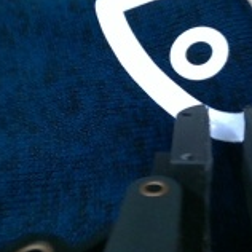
Compared to the spot at pixel <179, 98>, how much farther from the lens is the garment @ <13, 115> (inches)? Format: JSON
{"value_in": 0.8}
please estimate depth for the spot at pixel <23, 165>
(Unit: inches) Format: JSON
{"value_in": 4.7}
Of the spot at pixel <203, 224> and the spot at pixel <181, 104>, which lies nearer to the camera? Format: JSON
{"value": "spot at pixel <203, 224>"}
Tell me the distance between the camera and the spot at pixel <222, 139>. (Unit: inches) Format: JSON
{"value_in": 4.2}
Give the depth of the spot at pixel <112, 139> relative to the camera. (Unit: inches) Format: JSON
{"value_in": 4.6}
What distance separates the spot at pixel <179, 98> from the garment @ <13, 115> (inches)? Format: JSON
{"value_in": 2.5}
how far between the spot at pixel <23, 165> and the spot at pixel <75, 228>
(Unit: inches) Format: JSON
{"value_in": 1.2}
